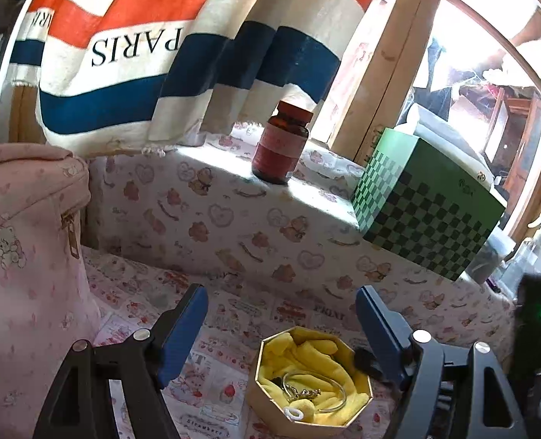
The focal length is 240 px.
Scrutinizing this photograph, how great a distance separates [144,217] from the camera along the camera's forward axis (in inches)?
12.75

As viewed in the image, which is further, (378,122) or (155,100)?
(378,122)

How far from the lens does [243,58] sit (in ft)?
0.566

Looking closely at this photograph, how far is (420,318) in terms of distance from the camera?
0.317 meters

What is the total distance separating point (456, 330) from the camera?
1.042ft

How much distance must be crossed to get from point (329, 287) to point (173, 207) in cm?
24.6

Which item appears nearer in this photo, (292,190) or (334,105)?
(292,190)

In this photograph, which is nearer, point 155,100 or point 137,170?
point 155,100

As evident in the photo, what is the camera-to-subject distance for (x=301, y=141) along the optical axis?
281 millimetres

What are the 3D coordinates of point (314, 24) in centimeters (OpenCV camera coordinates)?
(4.1, -19.3, 16.9)

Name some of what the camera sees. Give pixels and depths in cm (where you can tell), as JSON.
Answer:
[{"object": "octagonal gold box", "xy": [300, 425], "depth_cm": 13.2}, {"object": "brown bottle", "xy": [281, 148], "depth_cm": 27.6}, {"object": "thin silver bangle", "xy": [335, 395]}, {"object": "pink zipped bag", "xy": [24, 256]}, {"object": "green checkered box", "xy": [427, 206], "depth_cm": 22.1}]

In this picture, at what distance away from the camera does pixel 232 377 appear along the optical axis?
194mm

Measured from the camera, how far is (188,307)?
3.64 inches

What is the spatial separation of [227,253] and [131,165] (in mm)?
191

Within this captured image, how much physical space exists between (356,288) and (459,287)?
0.188m

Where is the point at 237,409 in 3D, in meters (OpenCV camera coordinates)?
(-0.032, 0.175, 0.165)

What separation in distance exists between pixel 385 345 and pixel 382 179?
0.229m

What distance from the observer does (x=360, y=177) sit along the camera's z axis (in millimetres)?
359
